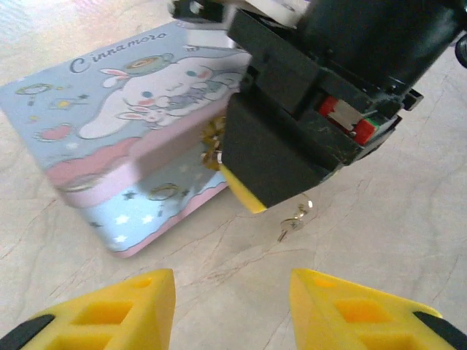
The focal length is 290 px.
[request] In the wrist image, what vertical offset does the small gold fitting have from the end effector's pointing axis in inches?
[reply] 0.5 inches up
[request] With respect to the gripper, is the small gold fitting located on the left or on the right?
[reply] left
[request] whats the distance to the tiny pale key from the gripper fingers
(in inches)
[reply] 5.3 inches
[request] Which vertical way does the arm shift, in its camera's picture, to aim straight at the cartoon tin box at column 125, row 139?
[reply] up
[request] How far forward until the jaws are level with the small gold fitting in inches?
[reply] 4.0 inches
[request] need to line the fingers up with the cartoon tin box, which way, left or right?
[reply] left
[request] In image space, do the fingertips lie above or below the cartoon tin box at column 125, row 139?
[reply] below
